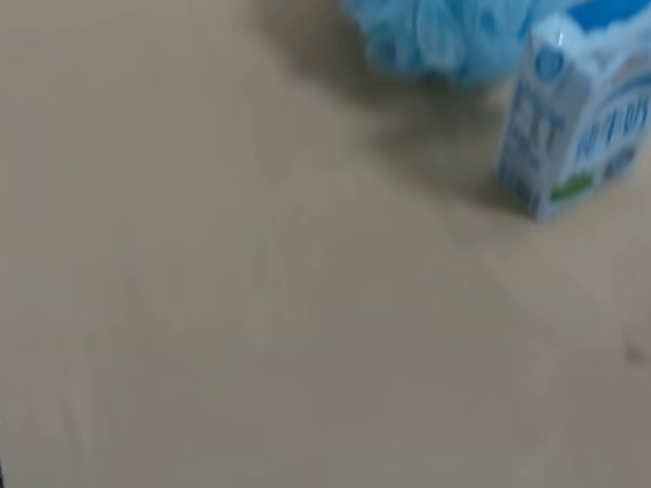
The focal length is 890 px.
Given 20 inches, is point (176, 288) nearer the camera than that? yes
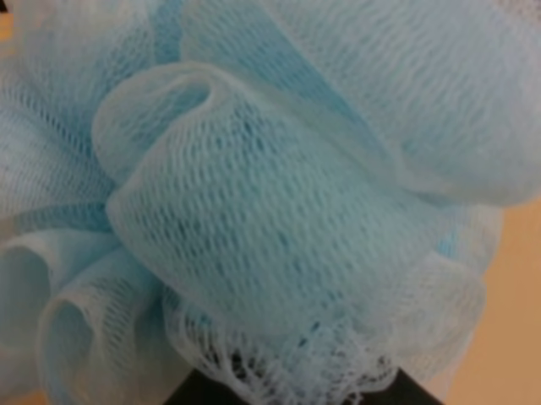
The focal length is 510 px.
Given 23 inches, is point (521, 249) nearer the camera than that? yes
